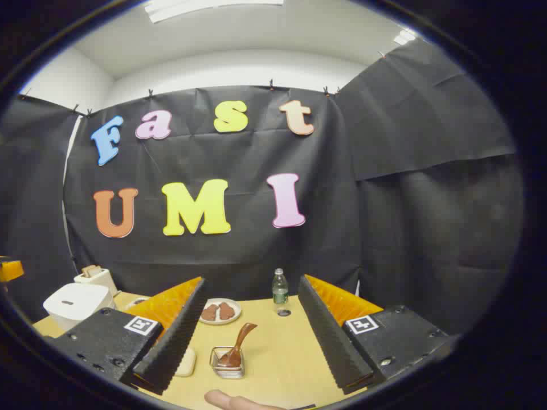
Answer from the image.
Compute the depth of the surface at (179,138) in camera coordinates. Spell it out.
eighty-seven centimetres
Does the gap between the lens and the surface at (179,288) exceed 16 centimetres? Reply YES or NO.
NO
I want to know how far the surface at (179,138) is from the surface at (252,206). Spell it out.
sixty-one centimetres
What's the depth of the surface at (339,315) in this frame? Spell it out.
eight centimetres
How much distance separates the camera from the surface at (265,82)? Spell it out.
one hundred three centimetres
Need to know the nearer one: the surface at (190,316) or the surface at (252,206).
the surface at (190,316)
